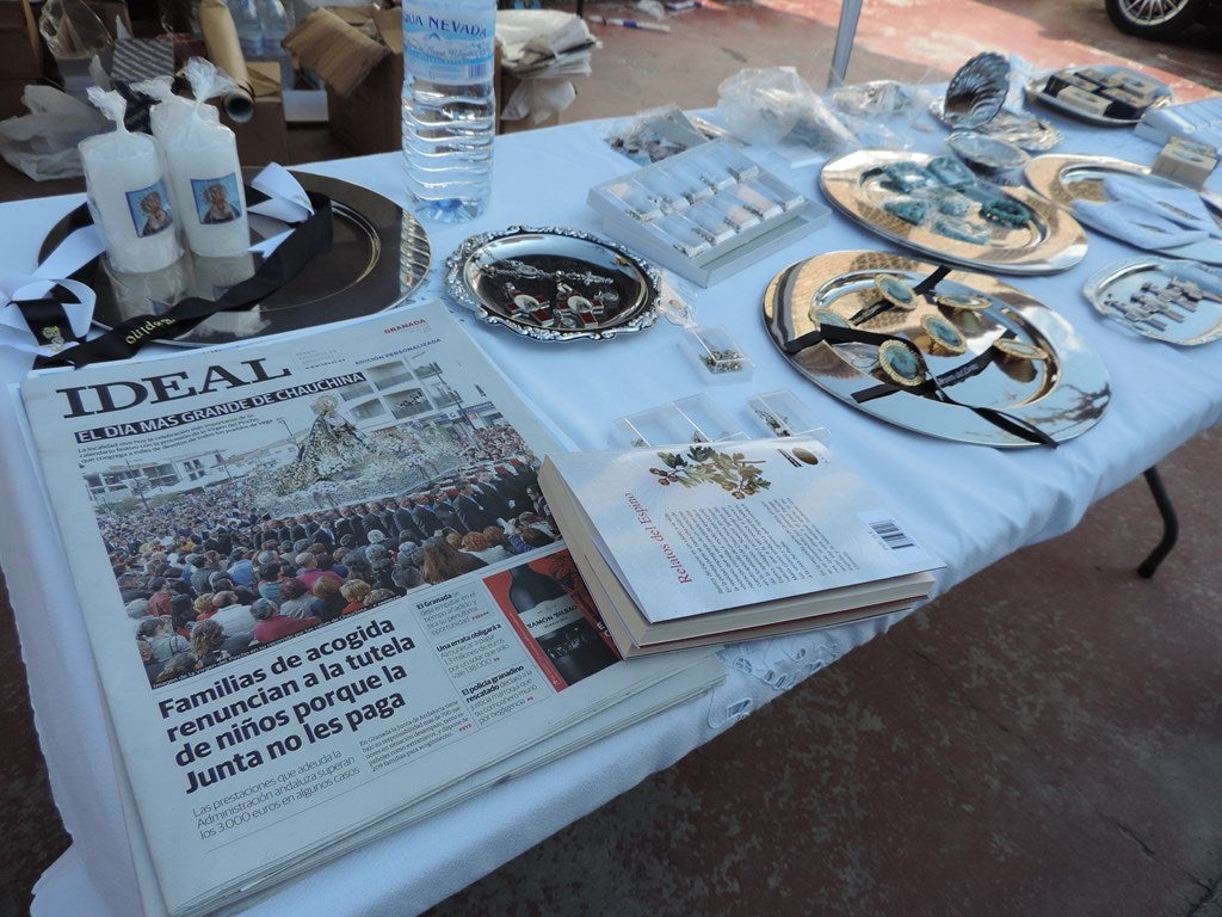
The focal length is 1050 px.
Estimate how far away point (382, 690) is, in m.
0.61
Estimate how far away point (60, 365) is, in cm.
77.8
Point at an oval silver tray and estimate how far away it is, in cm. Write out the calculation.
Pixel: (303, 301)
Edge pixels: (39, 260), (427, 250)
Size in pixels = sqrt((427 - 39)**2 + (260 - 250)**2) = 388 px
True size ~ 33.0 cm
Depth = focal length * true size / size in pixels = 1050 * 33.0 / 388 = 89.3 cm
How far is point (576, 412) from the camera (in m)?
0.83
